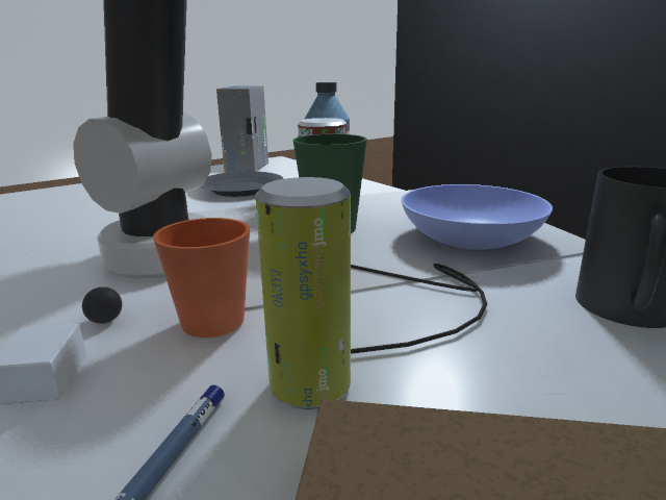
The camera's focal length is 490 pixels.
Can you tell how far the spot at pixel column 637, row 439 is from the camera?
(1) 6.1 in
(2) 8.6 in
2
Camera-to-spot at pixel column 97, row 358 range?
(1) 63.1 in
(2) 134.4 in
(3) 13.9 in
(4) 29.6 in
3
Say the depth of the plate at column 238, row 182.
(1) 33.3 in
(2) 59.6 in
(3) 10.4 in
(4) 18.6 in
1
What is the depth separation between the ball at column 102, row 305 and the spot at pixel column 86, row 257, the farther of the two?
(1) 3.2 in
(2) 11.2 in
(3) 20.7 in
(4) 6.0 in
4
What is the distance between the camera and the mug at column 626, row 248?
(1) 22.1 in
(2) 14.6 in
(3) 33.6 in
(4) 9.6 in
2
the spot at pixel column 453, row 313 further from lens than the bowl at column 476, row 210
(1) No
(2) Yes
1
Next, the distance between the plate at column 238, row 182 and the mug at column 626, row 248.
(1) 17.1 in
(2) 35.4 in
(3) 24.6 in
(4) 50.9 in
3
what is distance of the spot at pixel column 503, row 234 to the camera
(1) 19.2 in
(2) 9.7 in
1
